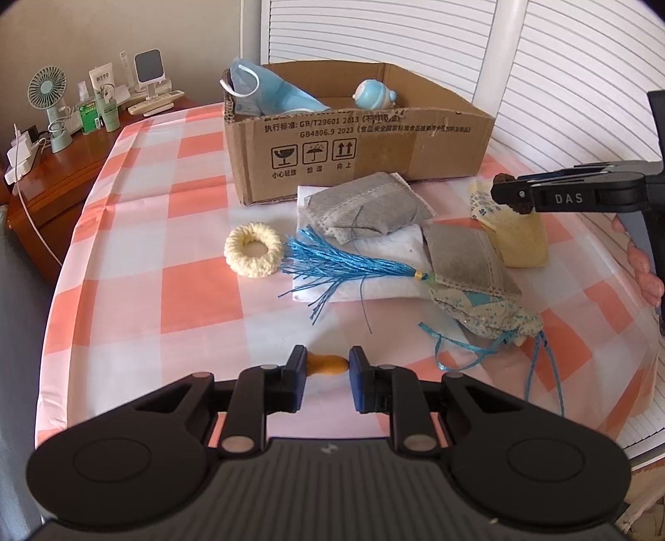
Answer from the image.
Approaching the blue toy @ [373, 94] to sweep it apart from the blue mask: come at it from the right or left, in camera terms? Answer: left
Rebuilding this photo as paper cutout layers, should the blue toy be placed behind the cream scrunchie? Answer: yes
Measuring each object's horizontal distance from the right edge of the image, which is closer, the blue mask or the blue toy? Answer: the blue toy
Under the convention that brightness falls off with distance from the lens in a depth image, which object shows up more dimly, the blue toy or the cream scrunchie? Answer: the blue toy
